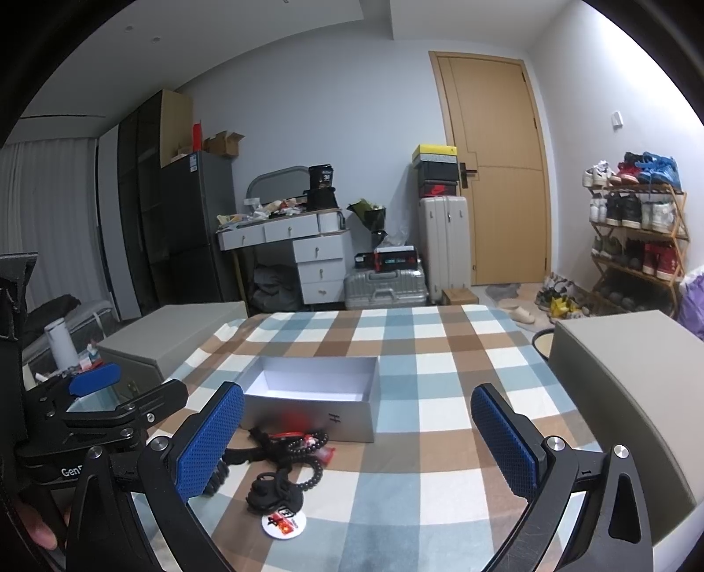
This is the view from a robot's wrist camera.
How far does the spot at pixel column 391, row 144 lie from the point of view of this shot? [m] 1.858 m
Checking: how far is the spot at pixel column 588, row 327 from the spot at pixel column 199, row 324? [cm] 84.8 cm
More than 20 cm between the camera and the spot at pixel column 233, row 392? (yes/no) no
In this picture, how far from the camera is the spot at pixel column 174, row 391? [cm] 12.8 cm
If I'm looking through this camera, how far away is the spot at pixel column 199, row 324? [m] 0.605 m
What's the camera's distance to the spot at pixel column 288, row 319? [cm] 69.9 cm
